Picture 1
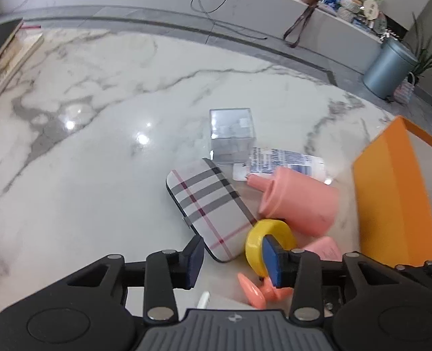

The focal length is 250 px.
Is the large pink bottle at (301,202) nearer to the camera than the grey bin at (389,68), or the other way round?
The large pink bottle
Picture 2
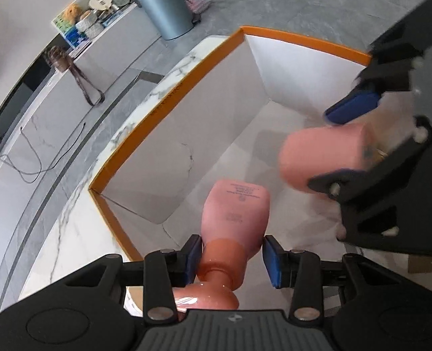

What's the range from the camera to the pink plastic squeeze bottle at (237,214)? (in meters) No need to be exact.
0.14 metres
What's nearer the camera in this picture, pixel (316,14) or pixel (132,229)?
Pixel (132,229)
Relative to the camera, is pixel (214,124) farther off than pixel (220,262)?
Yes
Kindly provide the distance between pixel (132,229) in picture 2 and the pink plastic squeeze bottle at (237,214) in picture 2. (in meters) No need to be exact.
0.11 metres
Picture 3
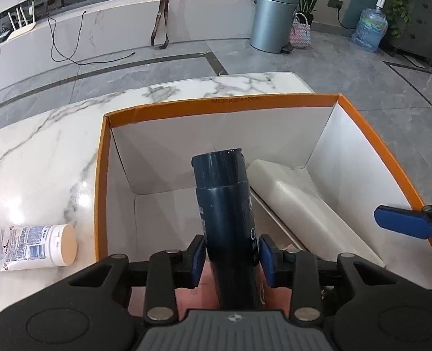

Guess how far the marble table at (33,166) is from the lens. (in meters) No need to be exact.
0.28 metres
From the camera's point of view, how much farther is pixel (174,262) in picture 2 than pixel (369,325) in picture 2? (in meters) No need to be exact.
0.06 metres
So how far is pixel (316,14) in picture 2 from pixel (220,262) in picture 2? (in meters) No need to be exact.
1.35 metres
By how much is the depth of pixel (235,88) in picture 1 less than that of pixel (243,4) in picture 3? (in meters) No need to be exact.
0.94 metres
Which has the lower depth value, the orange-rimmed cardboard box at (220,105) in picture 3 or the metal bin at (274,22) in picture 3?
The orange-rimmed cardboard box
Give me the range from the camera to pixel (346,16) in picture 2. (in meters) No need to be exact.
0.92 metres
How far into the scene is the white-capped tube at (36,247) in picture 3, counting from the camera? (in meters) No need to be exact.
0.19 metres
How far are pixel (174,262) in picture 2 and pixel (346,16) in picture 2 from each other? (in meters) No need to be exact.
1.33 metres
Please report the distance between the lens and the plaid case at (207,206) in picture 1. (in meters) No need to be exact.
0.24 metres
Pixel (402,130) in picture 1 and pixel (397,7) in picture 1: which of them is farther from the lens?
Pixel (397,7) in picture 1
